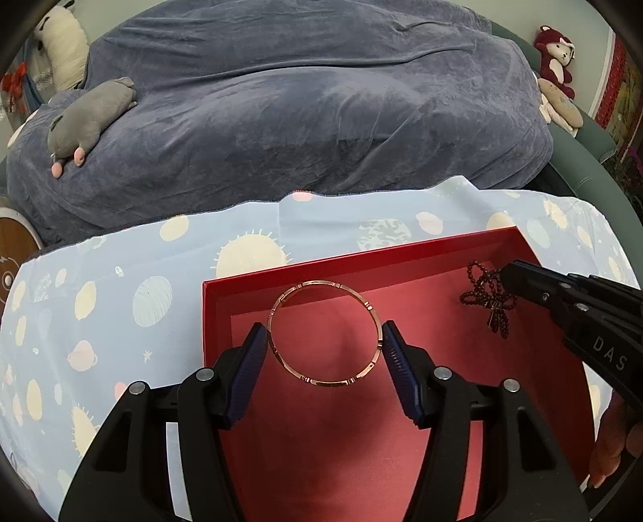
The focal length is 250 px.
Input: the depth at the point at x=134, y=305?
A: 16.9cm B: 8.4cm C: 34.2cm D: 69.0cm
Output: A
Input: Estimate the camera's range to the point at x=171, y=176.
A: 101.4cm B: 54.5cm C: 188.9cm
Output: B
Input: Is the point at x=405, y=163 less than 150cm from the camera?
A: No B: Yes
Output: B
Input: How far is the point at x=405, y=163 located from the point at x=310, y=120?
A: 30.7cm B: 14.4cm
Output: A
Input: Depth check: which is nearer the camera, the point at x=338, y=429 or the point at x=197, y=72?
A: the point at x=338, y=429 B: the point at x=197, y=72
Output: A
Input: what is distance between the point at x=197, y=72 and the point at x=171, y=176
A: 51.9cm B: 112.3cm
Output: A
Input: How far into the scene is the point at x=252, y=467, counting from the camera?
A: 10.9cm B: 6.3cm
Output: A
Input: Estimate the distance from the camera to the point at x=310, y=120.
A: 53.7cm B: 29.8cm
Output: A
